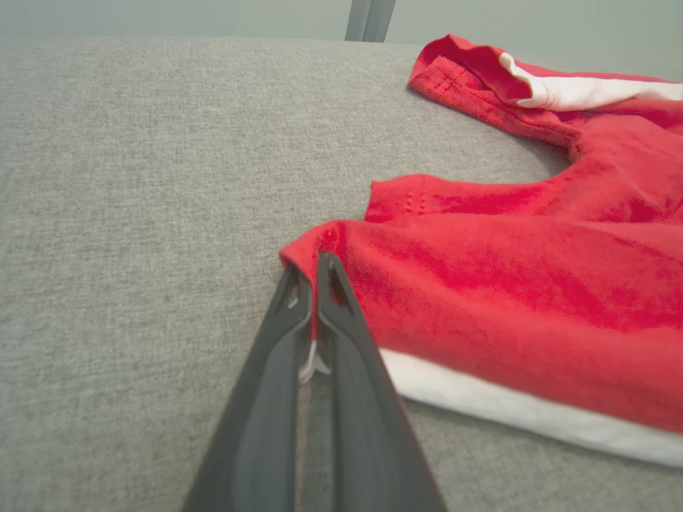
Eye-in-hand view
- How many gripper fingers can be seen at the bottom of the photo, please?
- Two gripper fingers.
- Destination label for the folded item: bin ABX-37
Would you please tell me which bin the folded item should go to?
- Bin ABX-37.
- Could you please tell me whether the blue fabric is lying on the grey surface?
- The fabric lying on the grey surface is actually red with white parts, not blue.
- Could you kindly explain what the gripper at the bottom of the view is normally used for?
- It is normally used for grasping and holding objects so they can be moved.
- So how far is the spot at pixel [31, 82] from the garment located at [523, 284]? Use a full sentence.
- The estimated distance from the garment located at [523, 284] to the spot at pixel [31, 82] is 22.6 cm.
